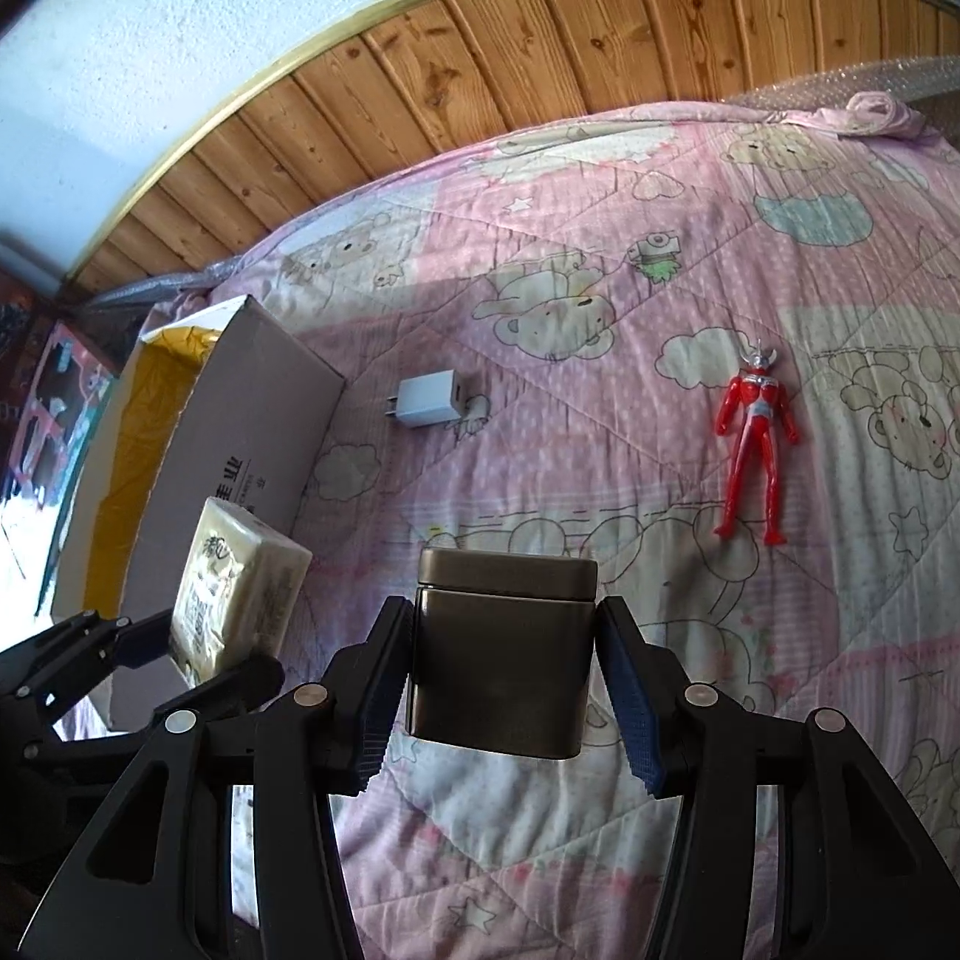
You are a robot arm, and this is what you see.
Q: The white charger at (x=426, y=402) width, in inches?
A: Roughly 1.4 inches.
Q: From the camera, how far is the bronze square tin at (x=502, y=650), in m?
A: Close to 0.107 metres.
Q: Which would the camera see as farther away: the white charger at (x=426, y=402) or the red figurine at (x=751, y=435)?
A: It's the white charger.
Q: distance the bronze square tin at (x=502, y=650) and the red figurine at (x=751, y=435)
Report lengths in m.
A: About 0.183 metres apart.
